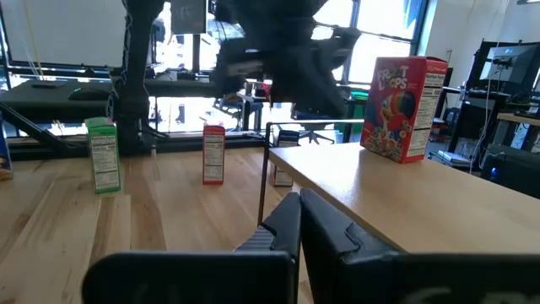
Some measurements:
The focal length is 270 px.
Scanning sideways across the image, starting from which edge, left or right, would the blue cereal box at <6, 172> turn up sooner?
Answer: left
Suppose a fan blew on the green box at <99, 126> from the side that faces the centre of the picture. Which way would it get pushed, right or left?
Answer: left
